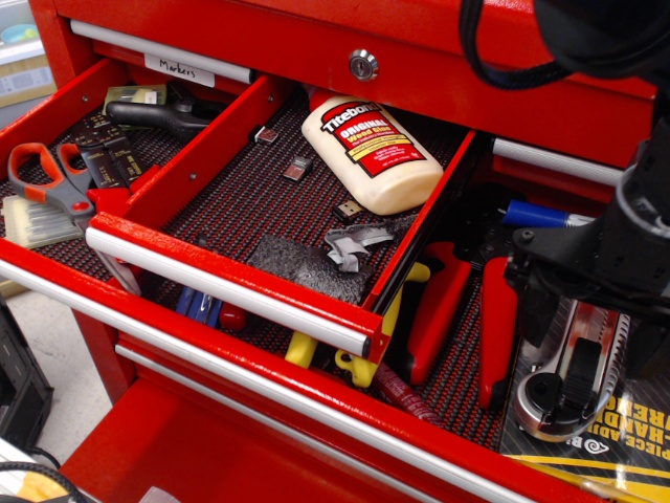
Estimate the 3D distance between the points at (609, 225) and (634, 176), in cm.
4.0
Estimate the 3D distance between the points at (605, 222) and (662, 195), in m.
0.062
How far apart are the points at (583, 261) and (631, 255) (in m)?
0.026
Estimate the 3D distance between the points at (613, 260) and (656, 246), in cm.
1.9
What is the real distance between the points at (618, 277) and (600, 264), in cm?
0.9
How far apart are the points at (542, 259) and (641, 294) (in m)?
0.042
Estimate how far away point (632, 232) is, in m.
0.245
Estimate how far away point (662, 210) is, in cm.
23.3
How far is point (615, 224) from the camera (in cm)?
26.7
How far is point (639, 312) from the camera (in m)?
0.289
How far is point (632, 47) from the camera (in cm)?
14.0
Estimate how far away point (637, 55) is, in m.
0.141
